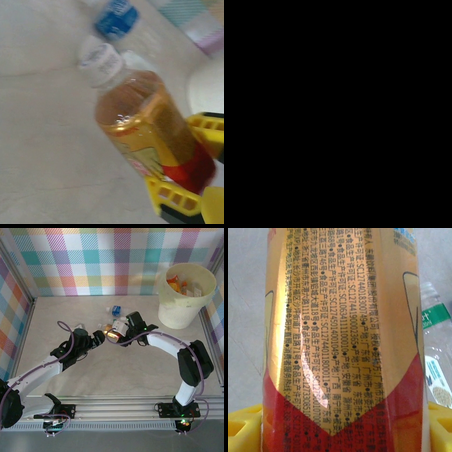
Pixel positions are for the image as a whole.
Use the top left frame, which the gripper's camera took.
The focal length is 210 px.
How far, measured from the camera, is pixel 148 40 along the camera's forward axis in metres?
0.47

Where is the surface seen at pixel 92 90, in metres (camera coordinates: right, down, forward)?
(-0.031, -0.033, 0.327)

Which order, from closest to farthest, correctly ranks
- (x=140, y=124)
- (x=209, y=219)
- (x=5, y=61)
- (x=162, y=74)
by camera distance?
(x=209, y=219)
(x=140, y=124)
(x=5, y=61)
(x=162, y=74)

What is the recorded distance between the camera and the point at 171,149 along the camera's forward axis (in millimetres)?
177

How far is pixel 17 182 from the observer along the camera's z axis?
218 millimetres

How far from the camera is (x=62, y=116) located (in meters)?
0.28

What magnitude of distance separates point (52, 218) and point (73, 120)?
0.410 ft

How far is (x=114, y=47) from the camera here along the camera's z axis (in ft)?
1.30

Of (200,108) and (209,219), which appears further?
(200,108)

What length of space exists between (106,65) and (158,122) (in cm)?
5.8

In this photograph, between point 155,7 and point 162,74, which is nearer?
point 162,74

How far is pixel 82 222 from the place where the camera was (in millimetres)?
258

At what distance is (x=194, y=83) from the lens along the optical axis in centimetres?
53.1

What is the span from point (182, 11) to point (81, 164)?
481mm

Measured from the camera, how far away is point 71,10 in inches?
13.48

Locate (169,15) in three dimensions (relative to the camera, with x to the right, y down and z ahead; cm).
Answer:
(14.9, -25.1, 56.9)

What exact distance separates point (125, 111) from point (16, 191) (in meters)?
0.15
